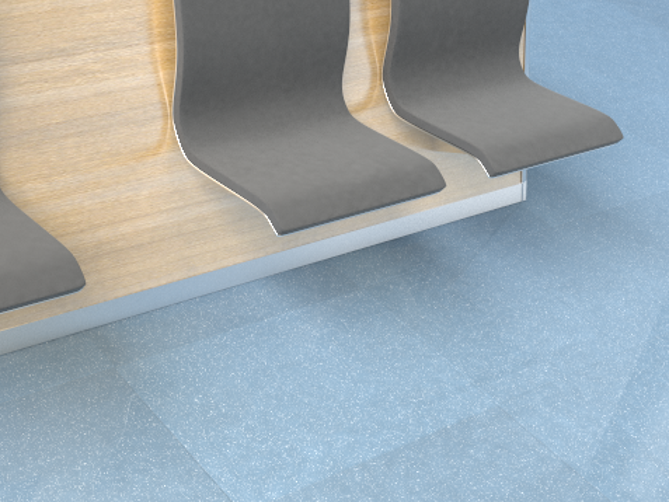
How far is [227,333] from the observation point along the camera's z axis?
9.55 ft

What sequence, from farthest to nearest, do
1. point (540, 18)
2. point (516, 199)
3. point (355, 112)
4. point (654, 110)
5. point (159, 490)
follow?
1. point (540, 18)
2. point (654, 110)
3. point (516, 199)
4. point (355, 112)
5. point (159, 490)

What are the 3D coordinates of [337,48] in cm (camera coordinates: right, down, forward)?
(1, -49, 305)

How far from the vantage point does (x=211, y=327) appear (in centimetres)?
292

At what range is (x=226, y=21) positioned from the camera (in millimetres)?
2799

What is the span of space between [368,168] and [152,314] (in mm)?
610

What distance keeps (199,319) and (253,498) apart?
0.59 meters

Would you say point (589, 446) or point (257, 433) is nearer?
point (257, 433)

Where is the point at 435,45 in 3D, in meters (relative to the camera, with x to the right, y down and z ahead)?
(0.26, -0.53, 3.28)

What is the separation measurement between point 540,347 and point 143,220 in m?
1.03

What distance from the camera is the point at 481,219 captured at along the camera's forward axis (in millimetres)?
3594

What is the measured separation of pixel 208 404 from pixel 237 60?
2.59 ft

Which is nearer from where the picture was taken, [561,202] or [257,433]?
[257,433]

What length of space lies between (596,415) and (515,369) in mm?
217

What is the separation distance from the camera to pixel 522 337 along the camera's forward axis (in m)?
3.15

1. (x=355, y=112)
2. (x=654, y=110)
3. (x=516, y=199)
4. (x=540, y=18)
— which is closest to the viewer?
(x=355, y=112)

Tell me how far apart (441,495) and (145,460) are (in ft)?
2.03

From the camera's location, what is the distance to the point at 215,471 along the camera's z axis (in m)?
2.52

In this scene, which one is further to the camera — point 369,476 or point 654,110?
point 654,110

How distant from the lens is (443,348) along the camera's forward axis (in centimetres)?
304

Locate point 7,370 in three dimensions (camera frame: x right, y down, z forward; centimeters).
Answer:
(-71, 26, 264)

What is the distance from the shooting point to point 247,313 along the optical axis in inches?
118

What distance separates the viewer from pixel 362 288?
10.4ft
